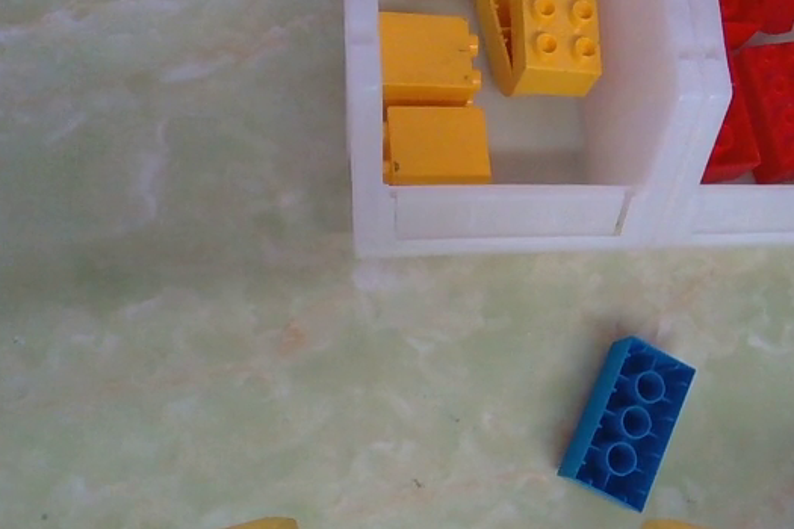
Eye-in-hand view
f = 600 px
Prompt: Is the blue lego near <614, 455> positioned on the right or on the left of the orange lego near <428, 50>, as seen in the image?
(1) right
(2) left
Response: (1)

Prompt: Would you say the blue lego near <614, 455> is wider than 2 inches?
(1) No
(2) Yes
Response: (1)

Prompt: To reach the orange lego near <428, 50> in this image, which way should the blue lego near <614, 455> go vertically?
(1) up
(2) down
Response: (1)

